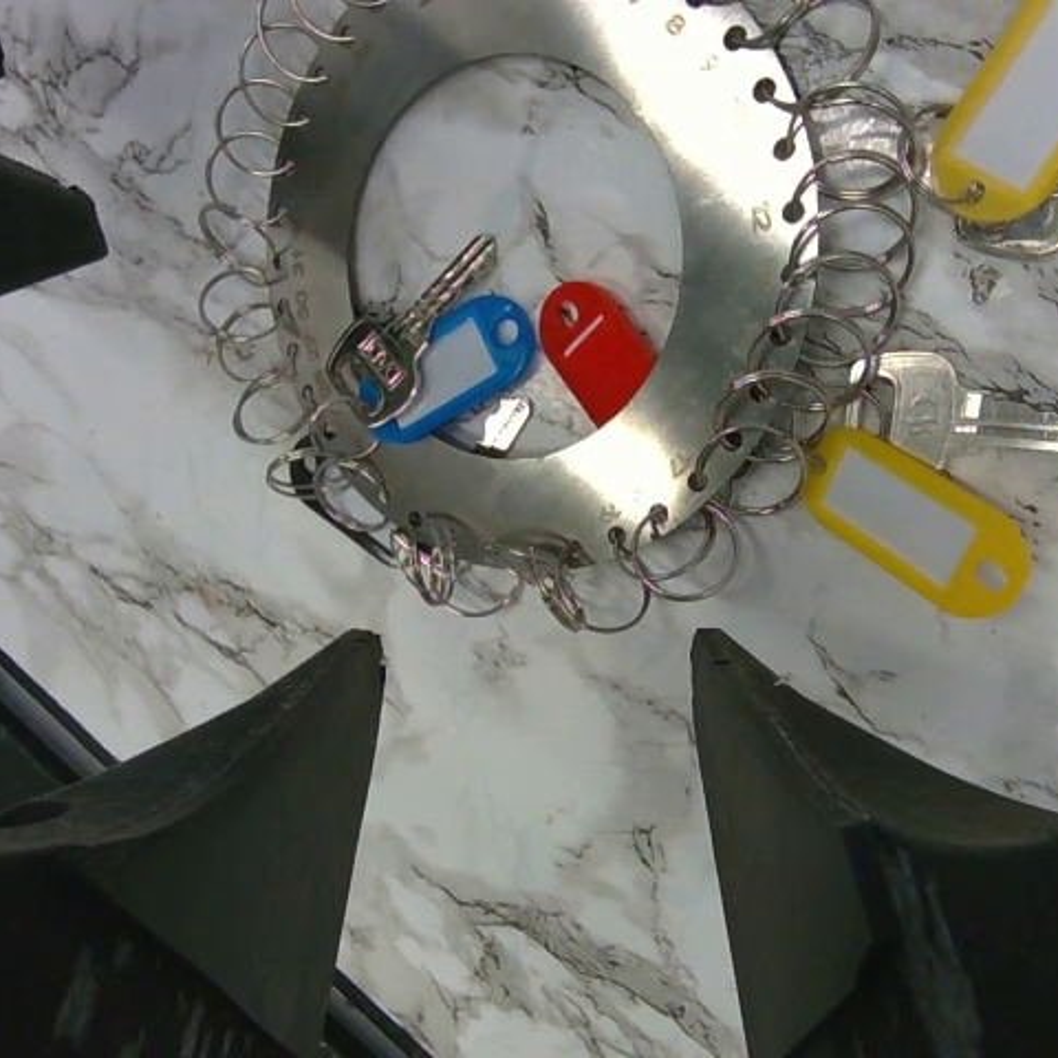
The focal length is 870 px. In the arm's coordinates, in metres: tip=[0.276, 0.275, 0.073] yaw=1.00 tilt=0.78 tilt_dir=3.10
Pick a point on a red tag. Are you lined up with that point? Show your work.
Red tag: at (598, 351)
Spot straight below the gripper: (642, 576)
Offset right in the image ≈ -0.011 m
Offset up in the image ≈ 0.049 m
Image right, in the arm's axes = (cos(yaw), sin(yaw)) = (cos(1.00), sin(1.00)) = (0.540, 0.841)
Image up, in the arm's axes = (-sin(yaw), cos(yaw)) = (-0.841, 0.540)
Move = offset right × image right + offset up × image up = -0.011 × (0.540, 0.841) + 0.049 × (-0.841, 0.540) = (-0.047, 0.017) m
New position = tip + move = (0.276, 0.275) + (-0.047, 0.017) = (0.229, 0.292) m
Distance to move = √((-0.047)² + 0.017²) = 0.050 m
Lined up (within 0.02 m)? 0.050 ≥ 0.02, so no
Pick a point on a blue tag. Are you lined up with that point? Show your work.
Blue tag: at (481, 351)
Spot straight below the gripper: (642, 576)
Offset right in the image ≈ -0.040 m
Offset up in the image ≈ 0.049 m
Image right, in the arm's axes = (cos(yaw), sin(yaw)) = (cos(1.00), sin(1.00)) = (0.540, 0.841)
Image up, in the arm's axes = (-sin(yaw), cos(yaw)) = (-0.841, 0.540)
Move = offset right × image right + offset up × image up = -0.040 × (0.540, 0.841) + 0.049 × (-0.841, 0.540) = (-0.063, -0.007) m
New position = tip + move = (0.276, 0.275) + (-0.063, -0.007) = (0.213, 0.268) m
Distance to move = √((-0.063)² + (-0.007)²) = 0.063 m
Lined up (within 0.02 m)? 0.063 ≥ 0.02, so no
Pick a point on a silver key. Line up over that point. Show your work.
Silver key: at (378, 353)
Spot straight below the gripper: (642, 576)
Offset right in the image ≈ -0.068 m
Offset up in the image ≈ 0.049 m
Image right, in the arm's axes = (cos(yaw), sin(yaw)) = (cos(1.00), sin(1.00)) = (0.540, 0.841)
Image up, in the arm's axes = (-sin(yaw), cos(yaw)) = (-0.841, 0.540)
Move = offset right × image right + offset up × image up = -0.068 × (0.540, 0.841) + 0.049 × (-0.841, 0.540) = (-0.078, -0.031) m
New position = tip + move = (0.276, 0.275) + (-0.078, -0.031) = (0.198, 0.244) m
Distance to move = √((-0.078)² + (-0.031)²) = 0.084 m
Lined up already (within 0.02 m)? 0.084 ≥ 0.02, so no
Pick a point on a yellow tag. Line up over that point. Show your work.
Yellow tag: at (907, 516)
Spot straight below the gripper: (642, 576)
Offset right in the image ≈ 0.055 m
Offset up in the image ≈ 0.018 m
Image right, in the arm's axes = (cos(yaw), sin(yaw)) = (cos(1.00), sin(1.00)) = (0.540, 0.841)
Image up, in the arm's axes = (-sin(yaw), cos(yaw)) = (-0.841, 0.540)
Move = offset right × image right + offset up × image up = 0.055 × (0.540, 0.841) + 0.018 × (-0.841, 0.540) = (0.015, 0.056) m
New position = tip + move = (0.276, 0.275) + (0.015, 0.056) = (0.291, 0.331) m
Distance to move = √(0.015² + 0.056²) = 0.058 m
Lined up already (within 0.02 m)? 0.058 ≥ 0.02, so no
